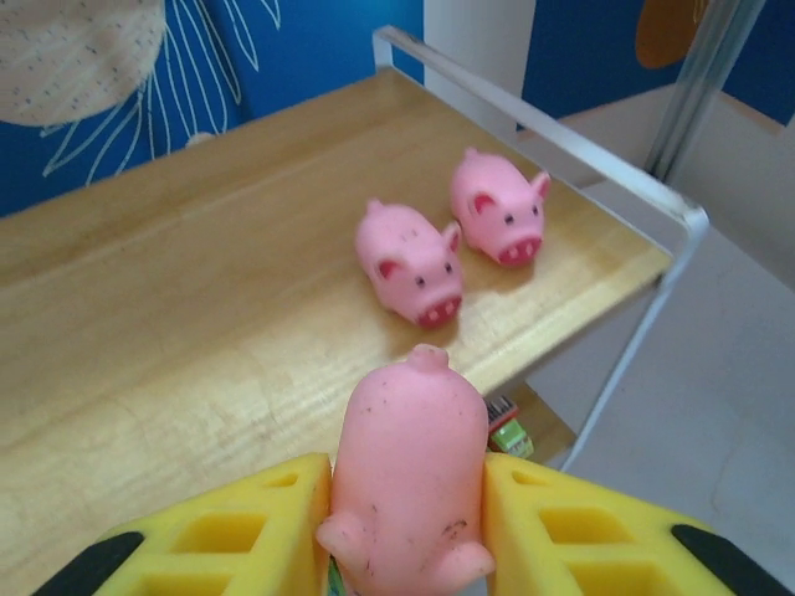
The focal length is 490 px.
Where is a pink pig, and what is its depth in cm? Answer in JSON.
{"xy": [411, 433], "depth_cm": 8.3}
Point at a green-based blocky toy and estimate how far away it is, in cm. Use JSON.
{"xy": [508, 428], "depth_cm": 29.7}
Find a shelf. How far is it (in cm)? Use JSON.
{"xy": [186, 312], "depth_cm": 18.3}
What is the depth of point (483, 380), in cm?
15.9
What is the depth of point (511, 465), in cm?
8.4
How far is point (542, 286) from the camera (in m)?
0.182
